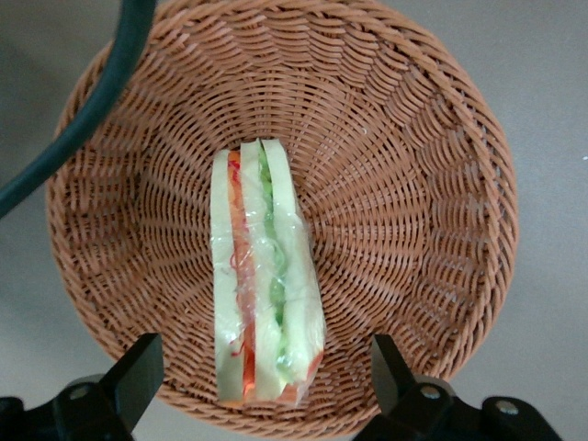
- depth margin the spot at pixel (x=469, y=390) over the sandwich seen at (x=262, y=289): 11.4 centimeters
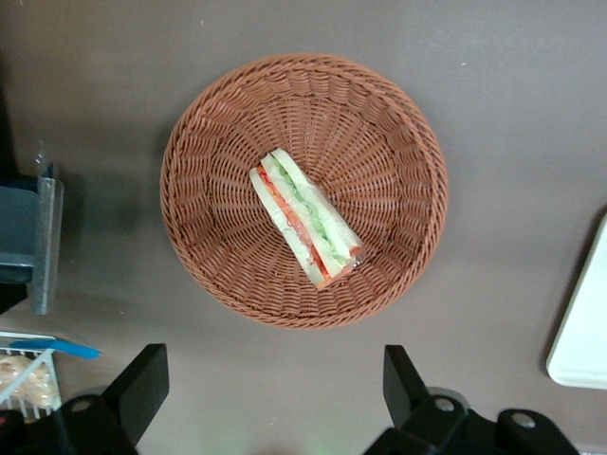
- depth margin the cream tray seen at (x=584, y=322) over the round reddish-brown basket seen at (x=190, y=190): 6.8 centimeters
